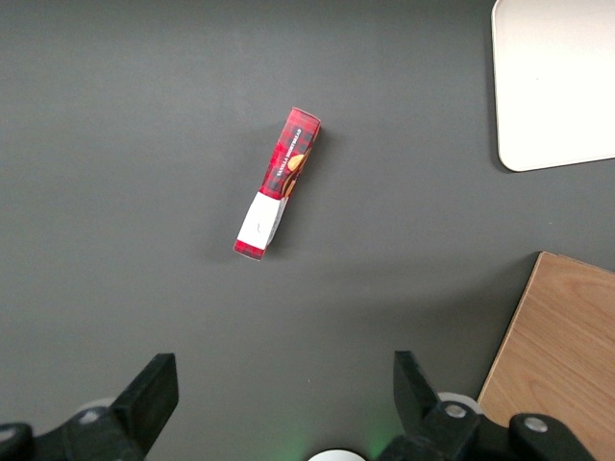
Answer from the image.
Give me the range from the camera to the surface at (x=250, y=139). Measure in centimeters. I'd say 58.9 cm.
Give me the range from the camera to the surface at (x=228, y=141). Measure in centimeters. I'd say 59.0 cm.
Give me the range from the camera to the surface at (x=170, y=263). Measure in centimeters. I'd say 62.8 cm.
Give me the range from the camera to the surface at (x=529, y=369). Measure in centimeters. I'd say 56.5 cm.
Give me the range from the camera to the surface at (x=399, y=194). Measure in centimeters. I'd say 60.4 cm.
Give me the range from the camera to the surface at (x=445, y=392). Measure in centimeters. I'd say 67.0 cm.
